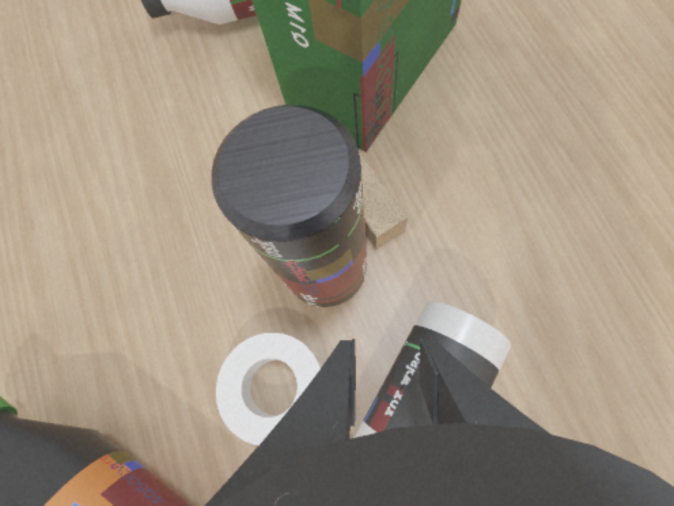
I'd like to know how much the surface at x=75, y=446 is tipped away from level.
64 degrees
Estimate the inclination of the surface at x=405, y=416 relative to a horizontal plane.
21 degrees
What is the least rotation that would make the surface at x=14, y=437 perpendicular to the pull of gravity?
49 degrees
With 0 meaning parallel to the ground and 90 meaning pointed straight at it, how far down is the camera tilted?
72 degrees
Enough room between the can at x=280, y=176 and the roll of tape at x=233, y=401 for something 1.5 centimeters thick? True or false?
true
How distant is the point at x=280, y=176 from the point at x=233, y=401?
14.7 centimeters
